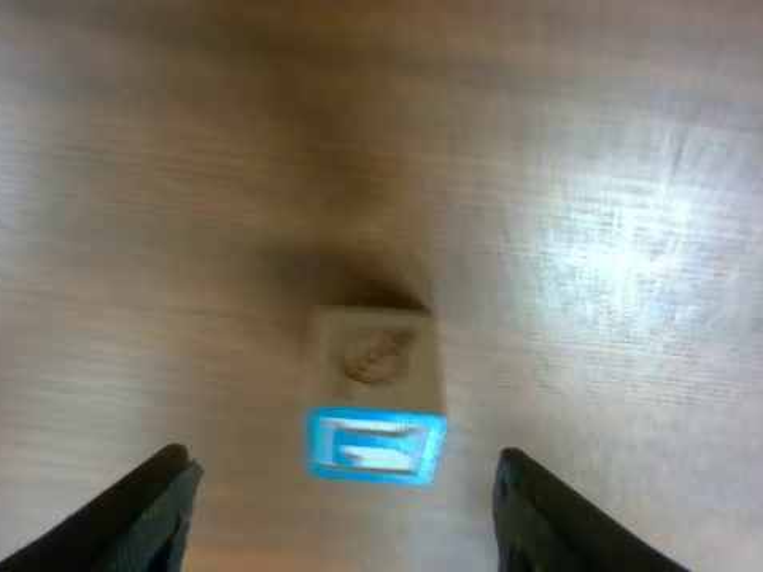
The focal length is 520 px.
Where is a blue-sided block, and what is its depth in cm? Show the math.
Pixel: (374, 445)
Opposite edges: (309, 441), (440, 450)
Size in the image = √((440 − 309)² + (450 − 441)²) = 131 px
True size ≈ 3.0 cm
Depth = focal length × true size ÷ size in the image = 520 × 3.0 ÷ 131 = 11.9 cm
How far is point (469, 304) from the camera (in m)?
0.129
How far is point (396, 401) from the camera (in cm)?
11.2
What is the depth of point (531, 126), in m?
0.098
